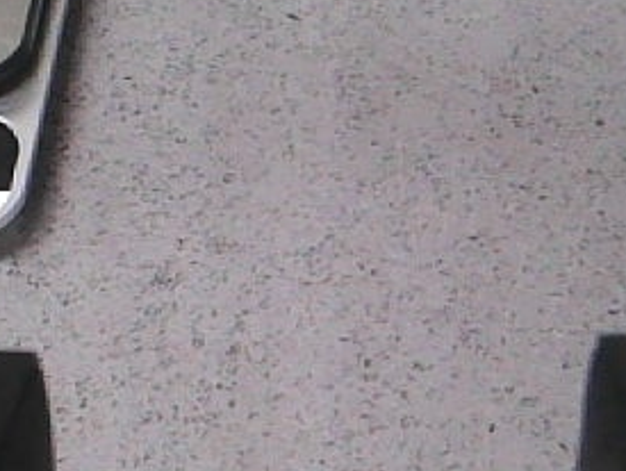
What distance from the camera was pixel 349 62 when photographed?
16.95 inches

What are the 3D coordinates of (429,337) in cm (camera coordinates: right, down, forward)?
(3.6, 3.2, 35.7)

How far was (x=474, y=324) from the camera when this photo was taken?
14.21 inches

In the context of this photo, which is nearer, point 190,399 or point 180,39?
point 190,399

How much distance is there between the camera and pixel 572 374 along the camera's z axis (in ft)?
1.151

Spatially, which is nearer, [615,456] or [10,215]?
[615,456]

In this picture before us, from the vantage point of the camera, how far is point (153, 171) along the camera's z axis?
0.396 metres

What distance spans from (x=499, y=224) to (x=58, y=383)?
15.4 centimetres

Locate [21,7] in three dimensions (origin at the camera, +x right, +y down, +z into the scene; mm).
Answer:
(-105, -81, 395)

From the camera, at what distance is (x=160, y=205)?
1.269 ft

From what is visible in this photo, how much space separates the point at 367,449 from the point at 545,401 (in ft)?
0.183

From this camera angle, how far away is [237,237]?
14.94 inches

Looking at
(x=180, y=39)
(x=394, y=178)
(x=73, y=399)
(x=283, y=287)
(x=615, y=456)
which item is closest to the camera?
(x=615, y=456)

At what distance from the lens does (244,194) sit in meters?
0.390

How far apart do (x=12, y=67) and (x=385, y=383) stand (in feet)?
0.546

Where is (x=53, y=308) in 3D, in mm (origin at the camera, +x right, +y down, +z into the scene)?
(-83, 23, 362)

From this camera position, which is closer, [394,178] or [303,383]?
[303,383]

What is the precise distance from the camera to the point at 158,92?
1.376 ft

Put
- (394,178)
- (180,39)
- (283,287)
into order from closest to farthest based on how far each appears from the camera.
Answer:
(283,287)
(394,178)
(180,39)

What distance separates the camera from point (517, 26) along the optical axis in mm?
444

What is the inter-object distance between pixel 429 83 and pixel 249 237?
99mm

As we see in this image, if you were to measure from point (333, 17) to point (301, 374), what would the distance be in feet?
0.536

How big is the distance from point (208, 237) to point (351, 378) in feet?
0.232
